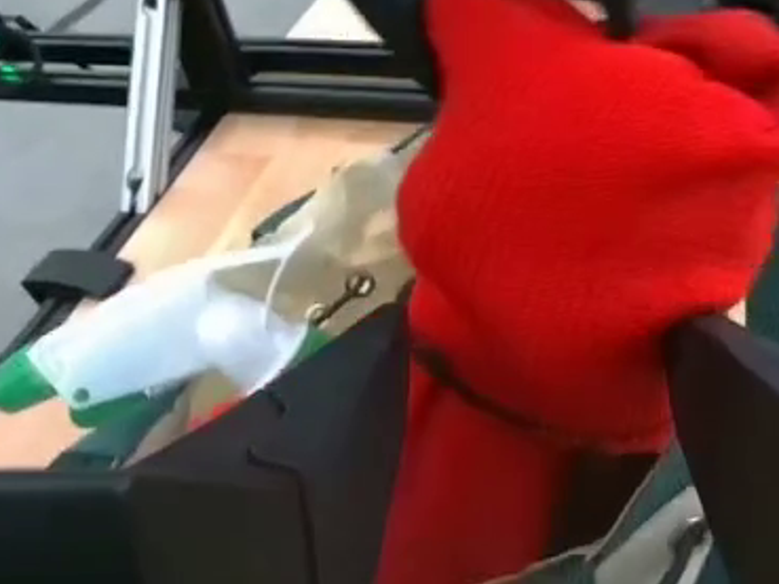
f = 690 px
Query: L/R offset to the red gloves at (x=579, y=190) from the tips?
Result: Right: 4 mm
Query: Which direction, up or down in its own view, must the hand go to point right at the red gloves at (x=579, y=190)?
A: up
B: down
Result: A
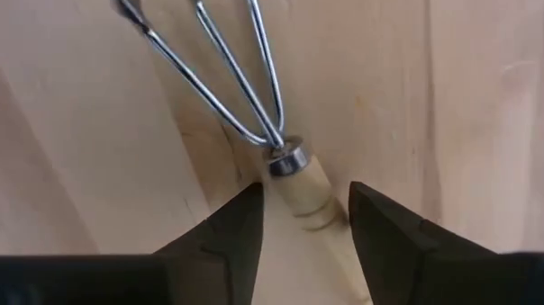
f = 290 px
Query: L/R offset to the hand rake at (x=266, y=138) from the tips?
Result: Left: 16 mm
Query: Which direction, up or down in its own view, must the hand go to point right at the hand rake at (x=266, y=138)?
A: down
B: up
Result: B
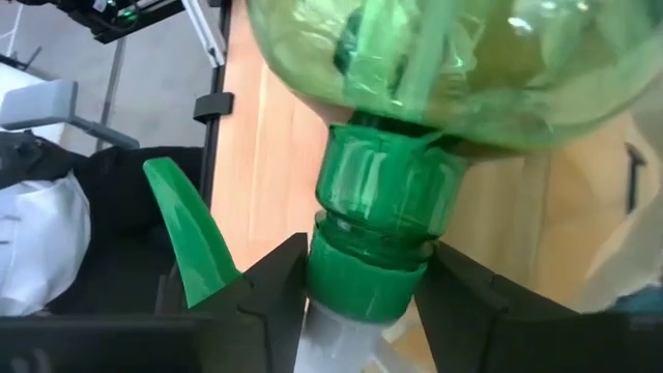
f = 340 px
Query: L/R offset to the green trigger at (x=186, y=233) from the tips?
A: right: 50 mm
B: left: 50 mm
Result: B
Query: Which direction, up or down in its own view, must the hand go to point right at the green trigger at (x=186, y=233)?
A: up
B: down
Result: A
